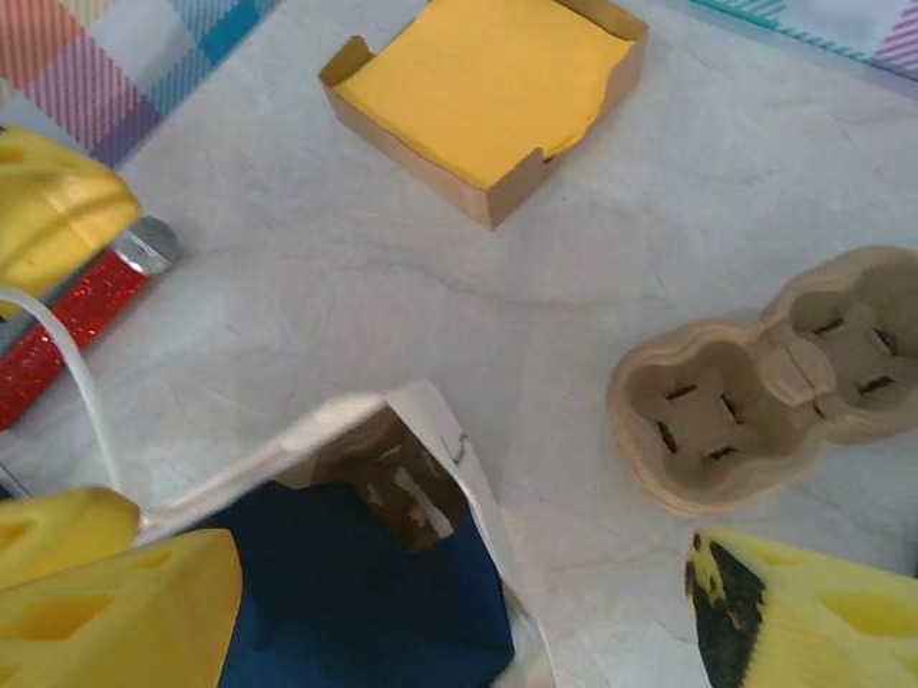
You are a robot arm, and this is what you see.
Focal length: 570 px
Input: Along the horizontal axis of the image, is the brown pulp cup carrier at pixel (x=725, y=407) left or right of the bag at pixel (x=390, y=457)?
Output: right
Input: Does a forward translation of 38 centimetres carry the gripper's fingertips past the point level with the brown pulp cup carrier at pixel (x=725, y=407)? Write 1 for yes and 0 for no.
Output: 1
